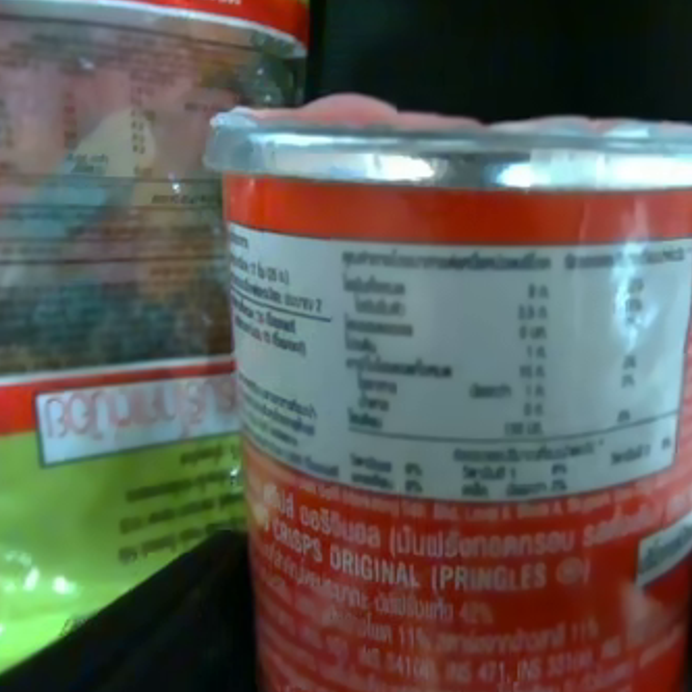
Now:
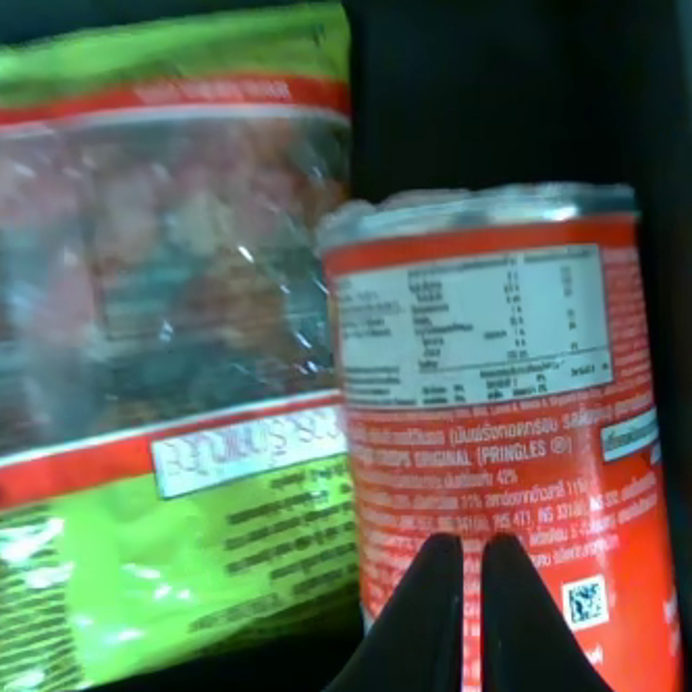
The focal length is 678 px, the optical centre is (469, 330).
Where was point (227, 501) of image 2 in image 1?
[126, 474]
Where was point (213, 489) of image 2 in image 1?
[108, 457]
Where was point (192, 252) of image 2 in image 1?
[106, 171]
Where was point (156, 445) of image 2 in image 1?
[41, 399]
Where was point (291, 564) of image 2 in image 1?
hidden
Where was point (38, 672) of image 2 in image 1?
out of view
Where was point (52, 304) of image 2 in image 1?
out of view
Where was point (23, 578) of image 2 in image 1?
out of view
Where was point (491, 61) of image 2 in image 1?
[463, 11]
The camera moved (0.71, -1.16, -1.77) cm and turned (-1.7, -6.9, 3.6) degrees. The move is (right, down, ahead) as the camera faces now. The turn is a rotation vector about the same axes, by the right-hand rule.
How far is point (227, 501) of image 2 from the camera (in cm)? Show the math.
Match in image 1: (126, 474)
Lens distortion: small
Without the rotation = (126, 474) rotated by (1.7, 6.9, -3.6) degrees = (233, 464)
Parallax in y = 464 − 501 = -37 px
Pixels from centre = 464 − 330 = 134 px
Depth = (focal length × move down − pixels from centre × move ahead) ÷ parallax = (678 × (-1.16) − 134 × (-1.77)) ÷ (-37) = (-786.48 − (-237.18)) ÷ (-37) = -549.3 ÷ (-37) = 14.8 cm
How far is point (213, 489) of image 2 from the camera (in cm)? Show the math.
Match in image 1: (108, 457)
Lens distortion: small
Without the rotation = (108, 457) rotated by (1.7, 6.9, -3.6) degrees = (216, 449)
Parallax in y = 449 − 489 = -40 px
Pixels from centre = 449 − 330 = 119 px
Depth = (focal length × move down − pixels from centre × move ahead) ÷ parallax = (678 × (-1.16) − 119 × (-1.77)) ÷ (-40) = (-786.48 − (-210.63)) ÷ (-40) = -575.85 ÷ (-40) = 14.4 cm
